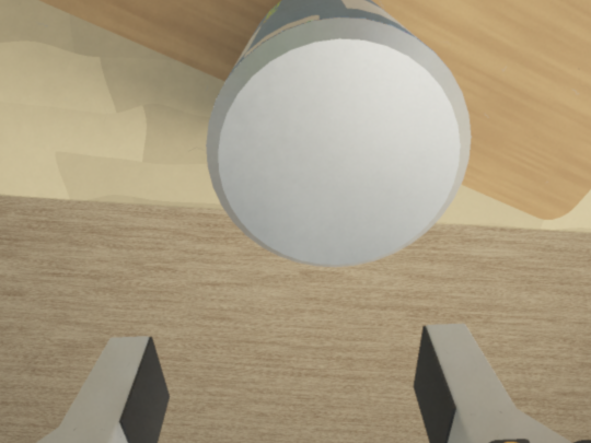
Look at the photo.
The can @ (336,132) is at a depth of 11.8 centimeters.
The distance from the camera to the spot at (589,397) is 154.2 centimeters.
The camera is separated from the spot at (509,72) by 21.6 centimeters.
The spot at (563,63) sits 21.3 centimeters from the camera.
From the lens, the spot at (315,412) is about 161.6 centimeters away.
